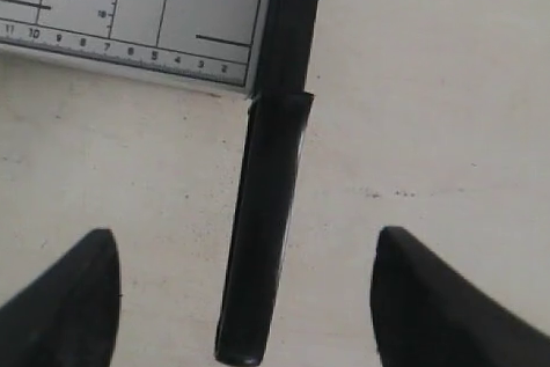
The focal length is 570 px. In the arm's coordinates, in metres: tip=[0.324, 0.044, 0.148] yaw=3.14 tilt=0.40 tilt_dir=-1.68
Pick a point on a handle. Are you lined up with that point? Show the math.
Handle: at (263, 210)
Spot straight below the gripper: (227, 194)
Offset right in the image ≈ 0.010 m
Offset up in the image ≈ 0.003 m
Image right, in the arm's axes = (cos(yaw), sin(yaw)) = (cos(3.14), sin(3.14)) = (-1.000, 0.002)
Image up, in the arm's axes = (-sin(yaw), cos(yaw)) = (-0.002, -1.000)
Move = offset right · image right + offset up · image up = 0.010 · (-1.000, 0.002) + 0.003 · (-0.002, -1.000) = (-0.010, -0.003) m
New position = tip + move = (0.324, 0.044) + (-0.010, -0.003) = (0.314, 0.041) m
Length of the move = √((-0.010)² + (-0.003)²) = 0.010 m
Lined up (within 0.02 m)? 0.010 < 0.02, so yes
